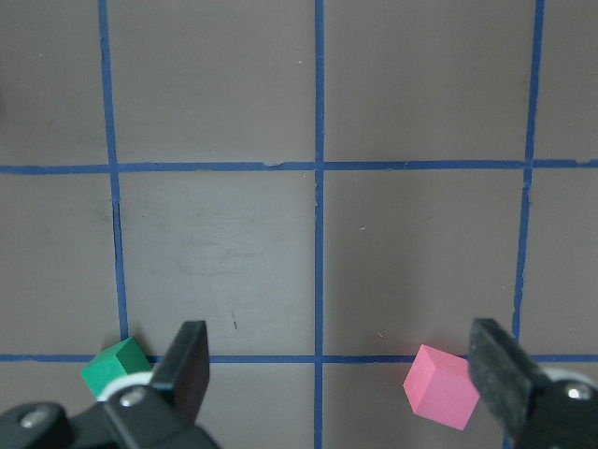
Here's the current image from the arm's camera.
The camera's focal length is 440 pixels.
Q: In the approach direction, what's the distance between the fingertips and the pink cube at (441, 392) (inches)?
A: 11.0
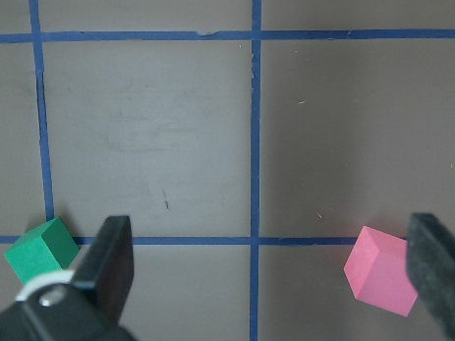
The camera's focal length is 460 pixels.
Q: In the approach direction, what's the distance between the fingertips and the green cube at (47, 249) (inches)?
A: 11.4
